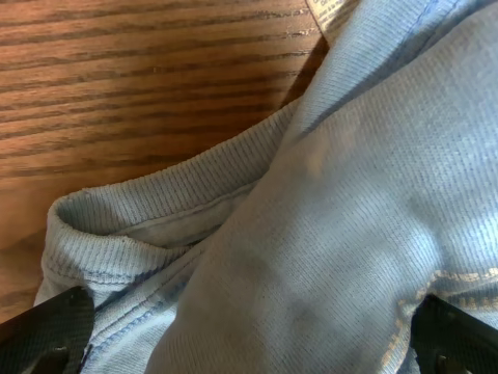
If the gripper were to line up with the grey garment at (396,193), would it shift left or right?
Right.
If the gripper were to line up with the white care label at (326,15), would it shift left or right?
Right.
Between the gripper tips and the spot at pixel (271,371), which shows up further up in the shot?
The gripper tips.
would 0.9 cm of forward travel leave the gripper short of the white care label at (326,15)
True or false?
True.
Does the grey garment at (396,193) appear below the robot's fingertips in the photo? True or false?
False.
